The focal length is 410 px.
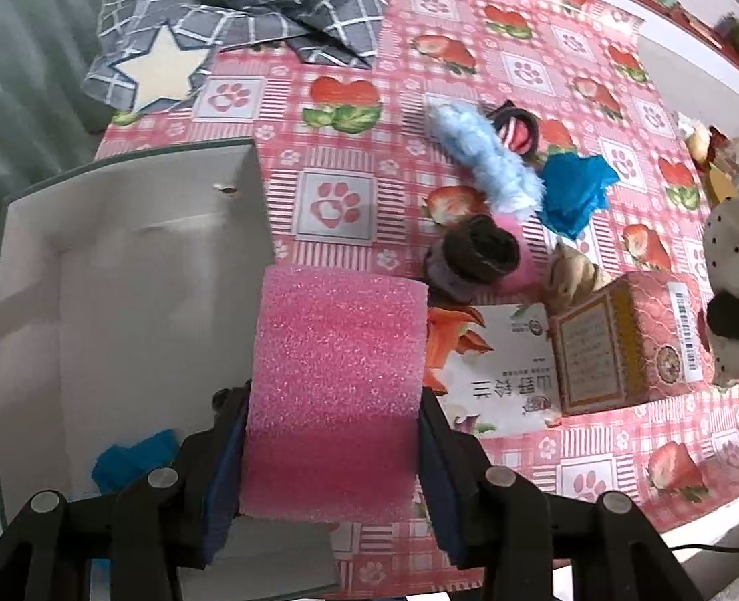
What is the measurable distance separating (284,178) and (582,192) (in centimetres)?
27.7

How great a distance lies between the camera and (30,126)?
599 millimetres

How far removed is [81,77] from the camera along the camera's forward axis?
0.750 m

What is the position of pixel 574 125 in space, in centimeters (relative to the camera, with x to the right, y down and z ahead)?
(26.9, -22.2, 44.9)

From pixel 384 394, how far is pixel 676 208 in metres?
0.560

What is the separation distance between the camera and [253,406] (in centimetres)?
9.9

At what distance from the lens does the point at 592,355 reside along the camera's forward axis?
237 millimetres

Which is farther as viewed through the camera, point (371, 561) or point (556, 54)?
point (556, 54)

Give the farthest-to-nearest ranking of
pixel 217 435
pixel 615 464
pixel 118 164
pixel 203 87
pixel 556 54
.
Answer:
pixel 556 54
pixel 203 87
pixel 615 464
pixel 118 164
pixel 217 435

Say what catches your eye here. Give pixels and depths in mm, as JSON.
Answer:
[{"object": "pink printed carton", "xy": [625, 341], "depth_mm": 207}, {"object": "blue cloth", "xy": [133, 458], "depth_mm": 240}, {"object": "dark scrunchie", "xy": [478, 255], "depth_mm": 286}, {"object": "grey checked cloth", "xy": [260, 1], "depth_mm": 364}, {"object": "open white box", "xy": [127, 321], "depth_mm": 292}, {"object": "white leaflet", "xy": [501, 382], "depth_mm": 260}]

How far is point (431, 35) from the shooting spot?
46.3cm

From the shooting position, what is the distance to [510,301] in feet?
1.144

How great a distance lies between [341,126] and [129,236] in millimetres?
230

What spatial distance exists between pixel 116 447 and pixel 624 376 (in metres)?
0.340

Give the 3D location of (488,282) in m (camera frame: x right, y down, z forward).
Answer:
(0.091, -0.013, 0.305)

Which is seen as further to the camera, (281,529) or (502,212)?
(502,212)

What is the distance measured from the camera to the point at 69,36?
0.644 m

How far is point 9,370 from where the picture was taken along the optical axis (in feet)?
0.640
